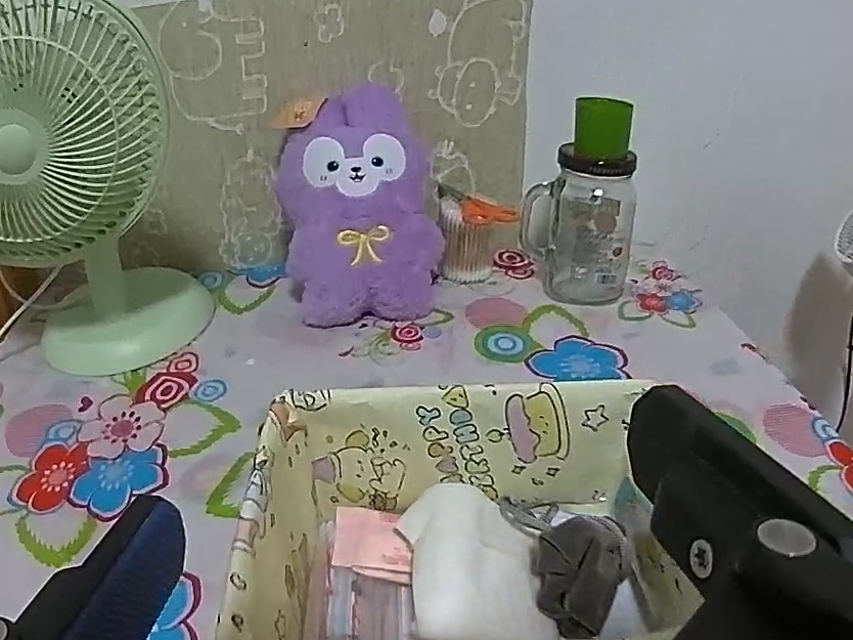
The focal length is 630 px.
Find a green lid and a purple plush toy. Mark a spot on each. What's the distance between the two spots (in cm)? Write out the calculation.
Green lid: pixel (601, 121), depth ~ 50.0 cm
Purple plush toy: pixel (352, 176), depth ~ 52.0 cm
Offset in the image plane ~ 21.5 cm
Depth offset = 52.0 - 50.0 = 2.0 cm
Straight-line distance = sqrt(offset in the image plane**2 + depth offset**2) = sqrt(21.5**2 + 2.0**2) = 21.6 cm
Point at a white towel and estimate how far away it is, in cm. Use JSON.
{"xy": [472, 560], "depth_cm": 26.7}
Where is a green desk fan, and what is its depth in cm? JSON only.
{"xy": [34, 102], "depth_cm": 32.0}
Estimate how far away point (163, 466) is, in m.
0.379
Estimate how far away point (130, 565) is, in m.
0.086
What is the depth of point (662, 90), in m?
0.626
